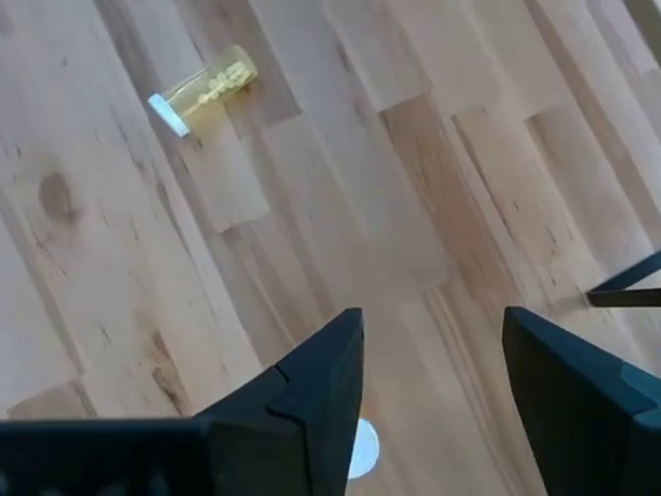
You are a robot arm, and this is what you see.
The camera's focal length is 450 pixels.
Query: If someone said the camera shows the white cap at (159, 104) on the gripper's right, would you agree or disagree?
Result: disagree
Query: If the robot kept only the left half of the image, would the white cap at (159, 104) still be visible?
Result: yes
